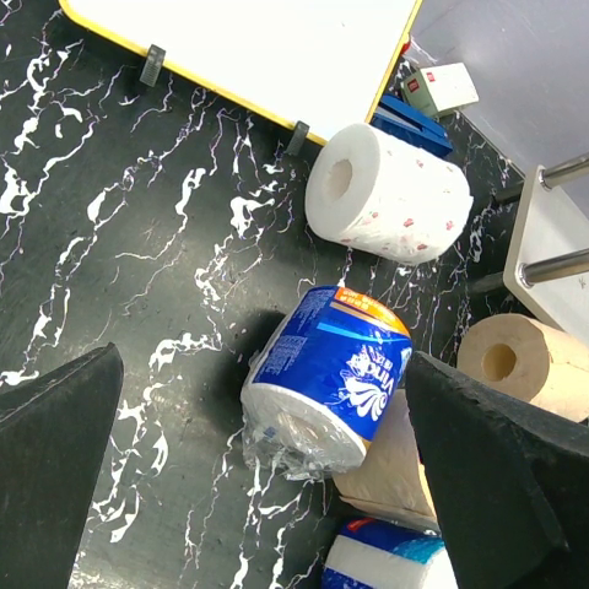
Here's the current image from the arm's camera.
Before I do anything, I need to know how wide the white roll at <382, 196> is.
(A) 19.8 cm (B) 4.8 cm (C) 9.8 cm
C
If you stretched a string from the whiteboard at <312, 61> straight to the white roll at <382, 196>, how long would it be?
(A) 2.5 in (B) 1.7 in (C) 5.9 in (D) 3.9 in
C
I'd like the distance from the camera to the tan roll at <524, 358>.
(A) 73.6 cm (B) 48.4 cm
B
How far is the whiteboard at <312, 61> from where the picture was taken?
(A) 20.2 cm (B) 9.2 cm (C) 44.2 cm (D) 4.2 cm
C
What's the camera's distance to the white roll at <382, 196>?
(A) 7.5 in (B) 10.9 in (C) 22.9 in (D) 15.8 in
D
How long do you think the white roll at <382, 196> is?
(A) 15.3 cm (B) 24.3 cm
A
